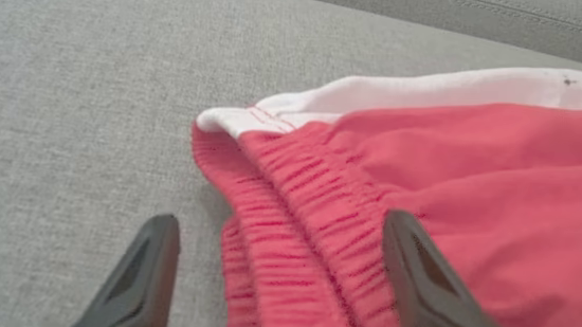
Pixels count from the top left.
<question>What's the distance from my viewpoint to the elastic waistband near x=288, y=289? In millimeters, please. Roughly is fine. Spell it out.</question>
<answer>One hundred five millimetres.</answer>
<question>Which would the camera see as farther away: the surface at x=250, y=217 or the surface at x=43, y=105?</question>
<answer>The surface at x=43, y=105.</answer>
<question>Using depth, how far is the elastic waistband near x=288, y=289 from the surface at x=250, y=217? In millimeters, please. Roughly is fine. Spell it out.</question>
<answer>Twenty-two millimetres.</answer>
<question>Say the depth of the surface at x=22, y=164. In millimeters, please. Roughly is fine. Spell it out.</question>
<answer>One hundred forty-five millimetres.</answer>
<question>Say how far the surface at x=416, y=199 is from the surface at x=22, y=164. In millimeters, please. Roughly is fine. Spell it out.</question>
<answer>One hundred eight millimetres.</answer>
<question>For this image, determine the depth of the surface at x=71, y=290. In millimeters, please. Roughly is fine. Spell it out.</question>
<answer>One hundred twenty millimetres.</answer>
